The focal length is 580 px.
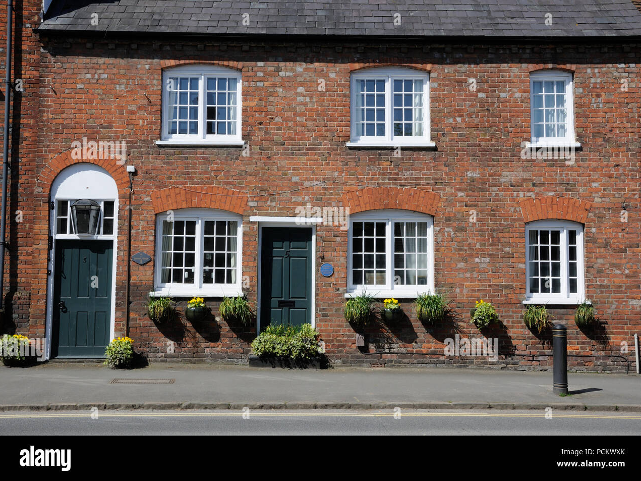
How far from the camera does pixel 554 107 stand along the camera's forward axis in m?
12.2

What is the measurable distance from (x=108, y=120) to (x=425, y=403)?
8337 mm

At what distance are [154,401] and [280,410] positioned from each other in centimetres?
185

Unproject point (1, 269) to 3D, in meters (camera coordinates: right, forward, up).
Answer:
(-6.31, 11.40, -0.58)

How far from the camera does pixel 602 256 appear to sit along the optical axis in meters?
11.8

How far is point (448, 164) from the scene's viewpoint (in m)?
11.9

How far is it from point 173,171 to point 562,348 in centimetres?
800

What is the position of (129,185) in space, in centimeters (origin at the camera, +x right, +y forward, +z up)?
(-387, 1170, 111)

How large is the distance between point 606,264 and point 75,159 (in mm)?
11060

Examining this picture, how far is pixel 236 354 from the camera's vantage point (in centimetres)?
1156

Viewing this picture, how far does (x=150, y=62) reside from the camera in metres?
11.9

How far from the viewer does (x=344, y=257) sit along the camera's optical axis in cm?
1178

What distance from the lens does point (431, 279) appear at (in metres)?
11.9

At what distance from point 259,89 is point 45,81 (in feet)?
14.2

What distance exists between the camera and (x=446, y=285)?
11.8m

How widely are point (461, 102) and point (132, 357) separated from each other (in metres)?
8.42

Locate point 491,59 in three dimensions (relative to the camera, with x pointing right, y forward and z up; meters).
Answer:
(3.61, 12.10, 3.81)

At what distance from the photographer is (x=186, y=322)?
1160 centimetres
